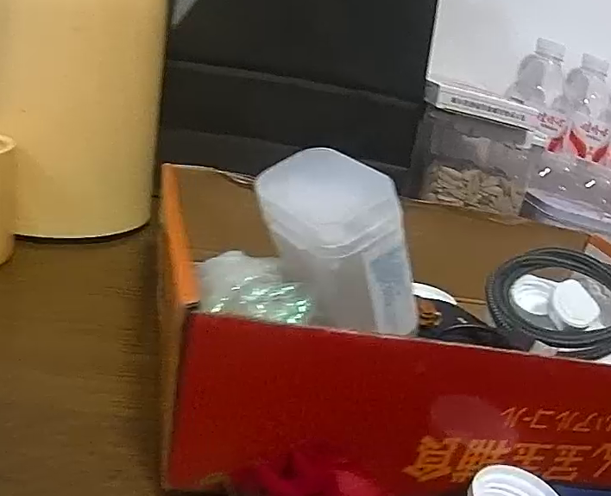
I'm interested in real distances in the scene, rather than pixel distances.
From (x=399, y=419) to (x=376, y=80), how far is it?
42.1 centimetres

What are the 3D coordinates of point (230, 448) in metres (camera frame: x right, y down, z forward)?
(-0.024, 0.067, 0.207)

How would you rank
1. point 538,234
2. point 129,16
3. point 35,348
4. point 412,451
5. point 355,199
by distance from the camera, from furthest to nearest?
point 538,234 > point 129,16 > point 35,348 > point 355,199 > point 412,451

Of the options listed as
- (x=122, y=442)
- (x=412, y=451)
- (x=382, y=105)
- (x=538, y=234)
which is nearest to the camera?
(x=412, y=451)

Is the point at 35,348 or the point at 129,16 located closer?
the point at 35,348

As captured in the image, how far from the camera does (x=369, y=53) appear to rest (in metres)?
0.569

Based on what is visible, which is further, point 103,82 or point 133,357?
point 103,82

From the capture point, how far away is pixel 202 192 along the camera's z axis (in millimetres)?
405

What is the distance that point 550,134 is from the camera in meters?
0.674

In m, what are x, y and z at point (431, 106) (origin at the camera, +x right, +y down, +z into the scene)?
(0.116, -0.130, 0.574)

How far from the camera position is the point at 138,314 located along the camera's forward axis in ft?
1.160

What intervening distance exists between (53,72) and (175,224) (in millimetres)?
206

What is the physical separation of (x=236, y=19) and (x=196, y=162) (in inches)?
5.45

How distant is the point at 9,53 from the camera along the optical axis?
15.56 inches

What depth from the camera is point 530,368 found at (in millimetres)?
217

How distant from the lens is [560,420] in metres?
0.232

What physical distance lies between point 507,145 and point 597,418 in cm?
38.8

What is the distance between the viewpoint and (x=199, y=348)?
19.1cm

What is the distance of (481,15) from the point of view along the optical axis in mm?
678

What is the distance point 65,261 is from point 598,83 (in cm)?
61.7

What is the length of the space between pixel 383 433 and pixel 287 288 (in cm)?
8.7

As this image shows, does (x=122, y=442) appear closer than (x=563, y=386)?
No

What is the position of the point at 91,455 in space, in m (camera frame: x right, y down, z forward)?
(-0.083, 0.081, 0.233)
